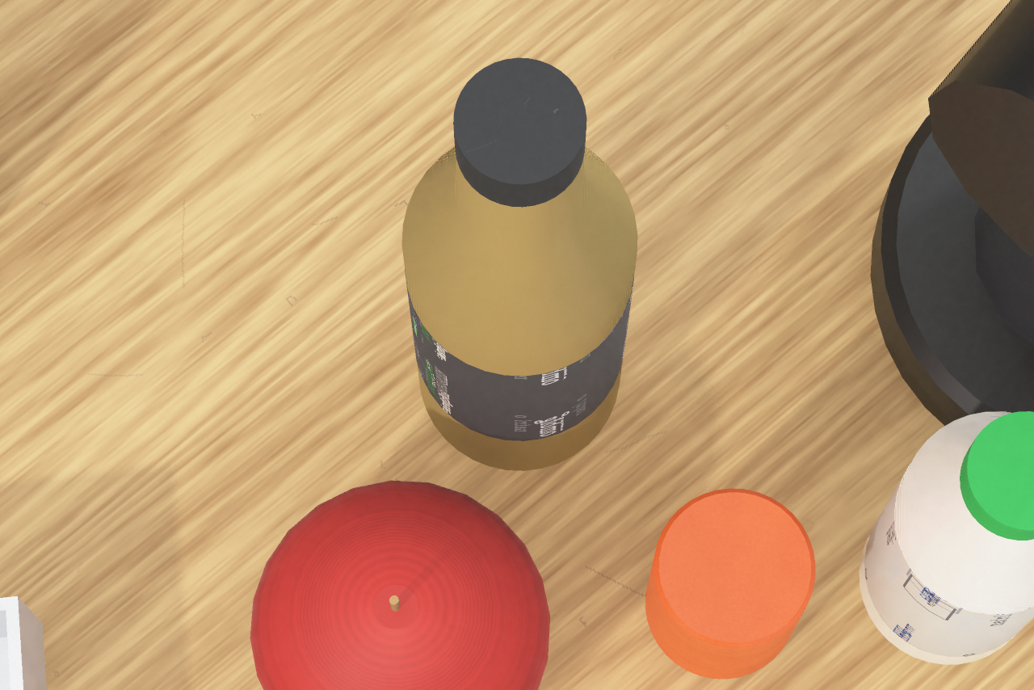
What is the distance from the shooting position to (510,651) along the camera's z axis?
32.34 inches

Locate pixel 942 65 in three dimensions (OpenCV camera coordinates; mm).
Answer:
(130, -86, 932)

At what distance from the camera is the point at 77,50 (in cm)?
93.3

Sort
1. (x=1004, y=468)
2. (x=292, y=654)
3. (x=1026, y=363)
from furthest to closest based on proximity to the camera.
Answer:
(x=1026, y=363) → (x=292, y=654) → (x=1004, y=468)

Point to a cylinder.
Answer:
(729, 582)

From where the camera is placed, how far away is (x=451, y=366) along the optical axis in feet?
2.631

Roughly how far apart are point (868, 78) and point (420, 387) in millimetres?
169

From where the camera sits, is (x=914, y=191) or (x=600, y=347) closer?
(x=600, y=347)

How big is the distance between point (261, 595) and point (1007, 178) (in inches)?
9.42

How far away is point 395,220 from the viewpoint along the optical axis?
919 millimetres

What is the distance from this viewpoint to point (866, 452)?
0.901m

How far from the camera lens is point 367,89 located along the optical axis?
0.930 m

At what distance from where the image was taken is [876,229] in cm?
90.2

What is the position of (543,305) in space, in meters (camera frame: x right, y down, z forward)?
(0.006, -0.010, 0.750)

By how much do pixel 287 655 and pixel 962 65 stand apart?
246mm

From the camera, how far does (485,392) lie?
810 millimetres

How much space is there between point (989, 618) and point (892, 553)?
1.25 inches

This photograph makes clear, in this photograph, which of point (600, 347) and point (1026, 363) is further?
point (1026, 363)
